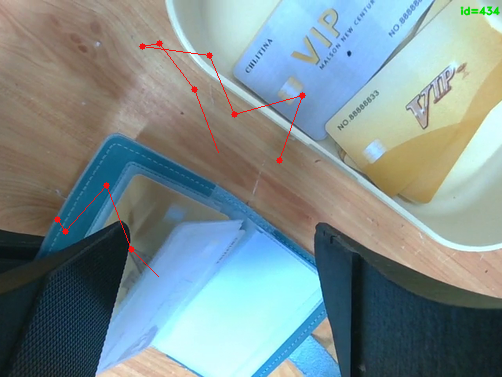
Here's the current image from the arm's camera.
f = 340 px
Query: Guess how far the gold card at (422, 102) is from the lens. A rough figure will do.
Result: 17 cm
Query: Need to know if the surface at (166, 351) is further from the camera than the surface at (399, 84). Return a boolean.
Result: true
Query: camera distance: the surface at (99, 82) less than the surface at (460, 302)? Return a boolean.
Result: false
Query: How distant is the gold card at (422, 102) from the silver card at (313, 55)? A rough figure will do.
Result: 6 cm
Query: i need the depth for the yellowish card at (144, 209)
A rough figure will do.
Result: 15 cm
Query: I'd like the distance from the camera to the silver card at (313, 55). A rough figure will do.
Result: 16 cm
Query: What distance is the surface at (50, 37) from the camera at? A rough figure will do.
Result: 15 cm
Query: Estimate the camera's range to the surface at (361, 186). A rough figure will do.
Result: 19 cm
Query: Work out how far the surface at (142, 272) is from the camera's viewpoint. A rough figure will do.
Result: 16 cm
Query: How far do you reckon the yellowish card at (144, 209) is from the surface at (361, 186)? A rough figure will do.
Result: 11 cm
